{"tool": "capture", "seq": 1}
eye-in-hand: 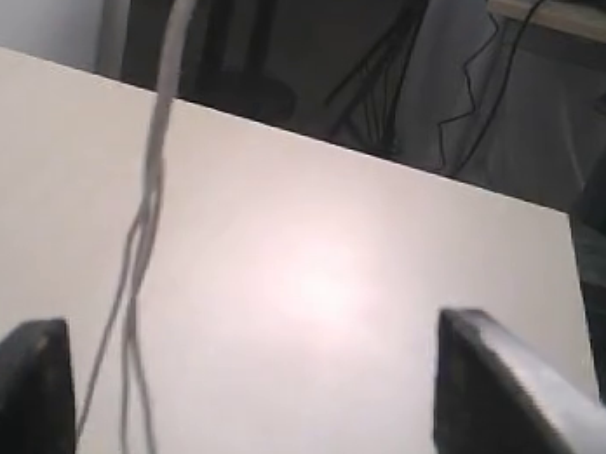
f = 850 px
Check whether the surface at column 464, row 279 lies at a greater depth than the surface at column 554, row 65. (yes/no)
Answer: No
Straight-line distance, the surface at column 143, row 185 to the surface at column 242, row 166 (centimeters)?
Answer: 11.9 cm
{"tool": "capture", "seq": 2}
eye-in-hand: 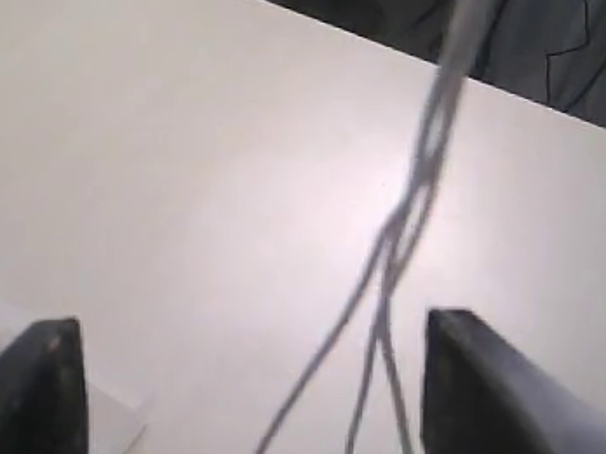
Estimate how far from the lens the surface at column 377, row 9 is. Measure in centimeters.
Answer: 255.8 cm
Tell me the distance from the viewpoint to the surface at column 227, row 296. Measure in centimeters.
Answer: 46.7 cm
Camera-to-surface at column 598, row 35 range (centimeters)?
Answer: 151.6 cm
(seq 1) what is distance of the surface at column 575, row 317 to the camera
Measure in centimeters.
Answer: 67.3 cm
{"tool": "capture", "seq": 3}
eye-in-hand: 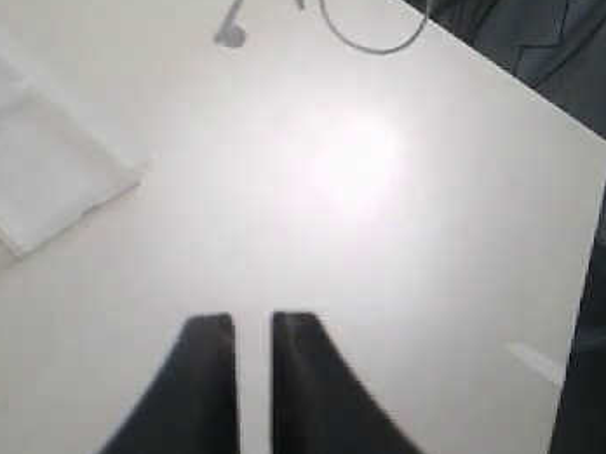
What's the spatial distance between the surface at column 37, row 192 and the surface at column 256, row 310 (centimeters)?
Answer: 14.3 cm
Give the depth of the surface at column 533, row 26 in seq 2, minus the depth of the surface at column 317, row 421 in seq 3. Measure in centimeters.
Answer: 176.5 cm
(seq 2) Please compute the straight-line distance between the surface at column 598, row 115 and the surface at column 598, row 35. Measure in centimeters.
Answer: 39.6 cm
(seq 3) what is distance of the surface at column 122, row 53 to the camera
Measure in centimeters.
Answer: 60.2 cm
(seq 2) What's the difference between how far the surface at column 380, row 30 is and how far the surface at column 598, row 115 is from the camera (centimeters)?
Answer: 58.0 cm
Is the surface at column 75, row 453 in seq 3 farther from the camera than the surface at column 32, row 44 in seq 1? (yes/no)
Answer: No
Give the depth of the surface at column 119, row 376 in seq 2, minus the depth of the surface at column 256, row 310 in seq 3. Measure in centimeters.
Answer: -9.7 cm
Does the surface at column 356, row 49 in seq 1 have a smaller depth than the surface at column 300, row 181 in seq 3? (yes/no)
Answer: No
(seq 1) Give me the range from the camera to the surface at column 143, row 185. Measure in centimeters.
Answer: 65.5 cm
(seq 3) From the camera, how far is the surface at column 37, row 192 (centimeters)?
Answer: 47.5 cm
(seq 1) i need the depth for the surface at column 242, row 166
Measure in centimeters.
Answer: 74.9 cm
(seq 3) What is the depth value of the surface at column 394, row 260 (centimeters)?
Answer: 59.6 cm
